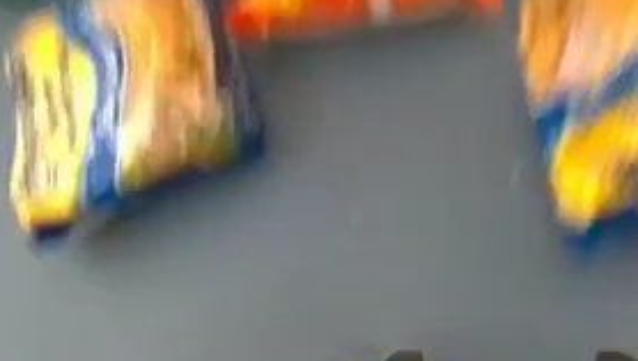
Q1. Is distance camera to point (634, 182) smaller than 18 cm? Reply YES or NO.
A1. NO

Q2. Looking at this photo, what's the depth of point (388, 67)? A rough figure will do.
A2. 33 cm.

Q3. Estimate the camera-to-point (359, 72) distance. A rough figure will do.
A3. Point (359, 72) sits about 33 cm away.

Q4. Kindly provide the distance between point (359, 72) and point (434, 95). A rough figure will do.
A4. The distance is about 4 cm.

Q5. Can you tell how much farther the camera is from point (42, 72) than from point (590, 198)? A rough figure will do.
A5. Roughly 15 cm.

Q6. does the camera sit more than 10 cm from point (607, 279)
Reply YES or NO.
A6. YES

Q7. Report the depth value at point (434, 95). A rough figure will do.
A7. Roughly 31 cm.

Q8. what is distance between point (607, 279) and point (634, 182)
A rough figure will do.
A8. They're about 4 cm apart.

